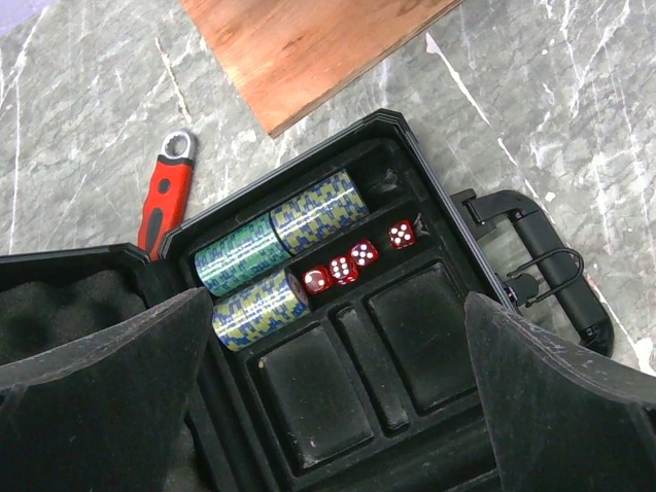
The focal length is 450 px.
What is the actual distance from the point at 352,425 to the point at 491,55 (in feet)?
1.046

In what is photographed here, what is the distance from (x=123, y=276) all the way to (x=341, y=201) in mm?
176

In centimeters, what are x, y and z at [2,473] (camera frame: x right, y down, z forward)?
(-4.7, 3.3, 6.6)

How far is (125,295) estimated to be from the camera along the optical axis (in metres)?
0.344

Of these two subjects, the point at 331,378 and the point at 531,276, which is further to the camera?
the point at 331,378

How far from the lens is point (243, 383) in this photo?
1.112 ft

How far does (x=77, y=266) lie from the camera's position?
0.322 meters

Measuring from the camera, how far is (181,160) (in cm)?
40.6

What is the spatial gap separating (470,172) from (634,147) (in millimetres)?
123

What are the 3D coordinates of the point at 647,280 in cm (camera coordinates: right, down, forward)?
(23.0, 2.5, 30.4)

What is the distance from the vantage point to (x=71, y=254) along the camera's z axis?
0.316m

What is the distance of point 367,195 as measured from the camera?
1.149ft

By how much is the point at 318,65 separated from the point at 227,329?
0.237 m

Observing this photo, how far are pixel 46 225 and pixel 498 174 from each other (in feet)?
1.399

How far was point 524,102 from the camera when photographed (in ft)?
1.143

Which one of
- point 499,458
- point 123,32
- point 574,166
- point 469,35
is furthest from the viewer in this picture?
point 123,32

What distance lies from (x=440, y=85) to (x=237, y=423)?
31.1 cm

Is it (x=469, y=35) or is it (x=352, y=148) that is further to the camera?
(x=469, y=35)

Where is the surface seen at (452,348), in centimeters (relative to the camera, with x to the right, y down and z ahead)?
(9.3, 7.6, 32.3)

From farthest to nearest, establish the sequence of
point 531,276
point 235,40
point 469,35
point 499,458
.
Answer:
point 235,40, point 469,35, point 531,276, point 499,458

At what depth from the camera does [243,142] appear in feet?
1.342

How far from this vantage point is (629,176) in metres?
0.318

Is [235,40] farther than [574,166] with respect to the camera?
Yes
